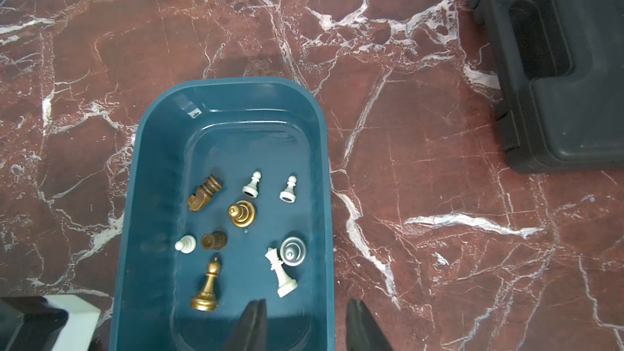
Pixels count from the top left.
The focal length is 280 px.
If the picture stays fixed, which way must the frame move to put the storage box at (148, 213) in the centre, left or right?
Left.
With sorted(objs, key=lambda o: o.x), would the gold bishop at (206, 286) appear after or before a detection at the image's centre column?
Before.
If this photo were flipped horizontally, which side would the gold bishop at (206, 286) be on, right or left?
Right.
